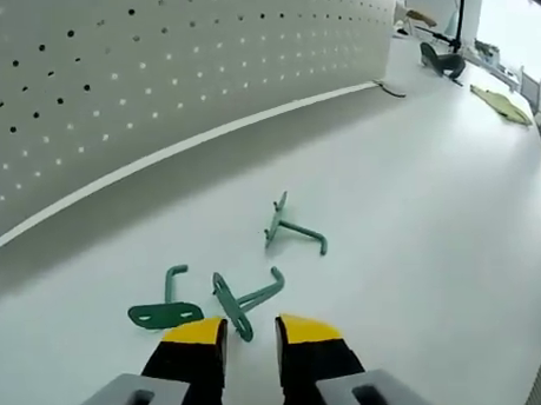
the white perforated mounting plate at (134, 42) compared to the white table at (429, 207), nearer: white perforated mounting plate
straight-line distance the white perforated mounting plate at (134, 42) to the point at (304, 172) (centimeters): 18.9
which farther the point at (244, 293) vs the point at (447, 199): point at (447, 199)
